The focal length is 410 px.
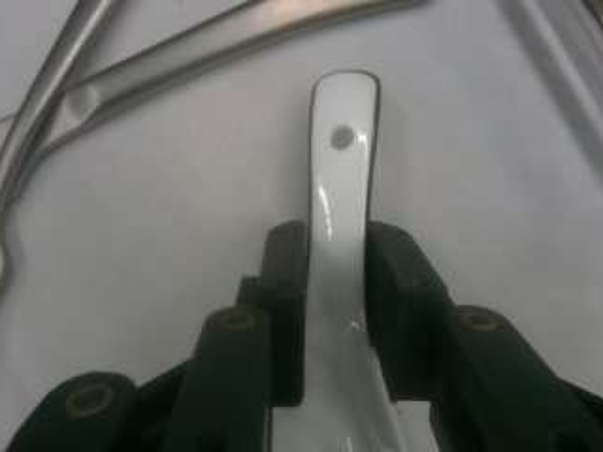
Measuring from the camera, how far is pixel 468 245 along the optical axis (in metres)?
0.119

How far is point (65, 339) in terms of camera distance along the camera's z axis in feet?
0.365

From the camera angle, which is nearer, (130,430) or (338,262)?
(130,430)

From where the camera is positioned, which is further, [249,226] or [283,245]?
[249,226]

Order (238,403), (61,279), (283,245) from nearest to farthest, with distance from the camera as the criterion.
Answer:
(238,403) → (283,245) → (61,279)

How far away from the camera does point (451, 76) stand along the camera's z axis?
4.81 inches

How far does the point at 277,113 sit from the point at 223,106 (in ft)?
0.052

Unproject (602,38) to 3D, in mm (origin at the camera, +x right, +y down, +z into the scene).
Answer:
(91, -57, 124)

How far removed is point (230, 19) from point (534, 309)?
0.122 metres

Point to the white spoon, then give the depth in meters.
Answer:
(340, 204), 0.090 meters

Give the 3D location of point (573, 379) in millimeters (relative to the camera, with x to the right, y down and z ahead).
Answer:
(79, 45, 118)

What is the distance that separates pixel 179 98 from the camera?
117 millimetres

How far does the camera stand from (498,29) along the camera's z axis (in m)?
0.124

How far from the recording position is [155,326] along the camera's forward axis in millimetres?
113

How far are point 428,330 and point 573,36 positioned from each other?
4.48 inches

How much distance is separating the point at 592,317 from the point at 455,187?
2.19 inches

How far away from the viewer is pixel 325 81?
0.335 feet

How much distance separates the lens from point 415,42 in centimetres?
12.2
